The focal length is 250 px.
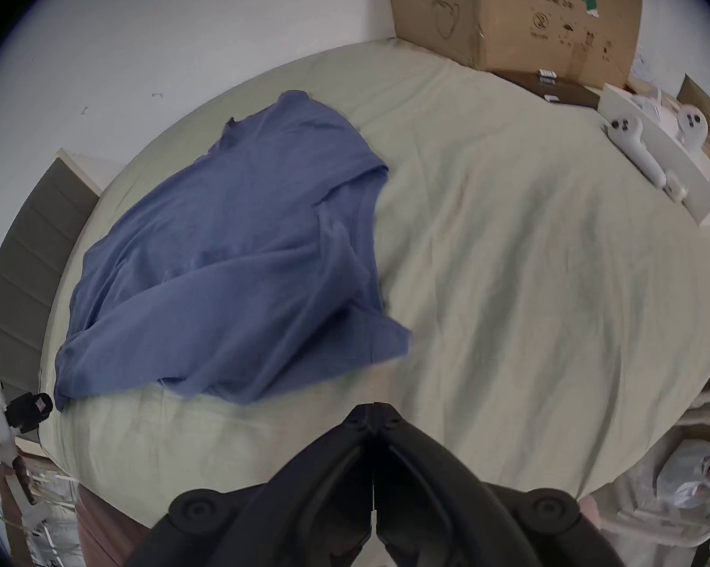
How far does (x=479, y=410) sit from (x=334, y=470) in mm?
94

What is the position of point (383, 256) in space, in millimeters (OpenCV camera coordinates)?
(20, -19, 175)

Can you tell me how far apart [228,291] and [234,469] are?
14.0 cm

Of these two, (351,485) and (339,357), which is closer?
(351,485)

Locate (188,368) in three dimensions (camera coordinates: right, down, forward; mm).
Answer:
(-144, 69, 178)

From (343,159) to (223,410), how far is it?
0.243 metres

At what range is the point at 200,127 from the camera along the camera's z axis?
497 millimetres

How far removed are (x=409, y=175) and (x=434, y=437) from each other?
0.203 metres

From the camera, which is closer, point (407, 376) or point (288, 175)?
point (407, 376)

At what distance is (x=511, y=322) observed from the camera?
0.131 m

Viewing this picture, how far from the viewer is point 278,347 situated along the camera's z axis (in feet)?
0.545

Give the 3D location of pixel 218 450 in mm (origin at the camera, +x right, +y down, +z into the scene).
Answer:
(-100, 116, 137)

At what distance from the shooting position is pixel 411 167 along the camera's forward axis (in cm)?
21.4

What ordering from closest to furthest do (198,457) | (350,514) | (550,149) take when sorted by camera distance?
(350,514)
(198,457)
(550,149)

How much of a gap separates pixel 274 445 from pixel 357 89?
1.573ft

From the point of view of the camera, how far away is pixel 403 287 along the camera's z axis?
160 millimetres

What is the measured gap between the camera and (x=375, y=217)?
0.637ft

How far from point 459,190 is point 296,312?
0.161 meters

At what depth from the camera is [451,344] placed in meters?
0.135

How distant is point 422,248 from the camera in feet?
0.557

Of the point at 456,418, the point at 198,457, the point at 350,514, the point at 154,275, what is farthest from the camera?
the point at 154,275

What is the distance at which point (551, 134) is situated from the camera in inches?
8.29

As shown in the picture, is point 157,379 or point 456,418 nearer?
point 456,418
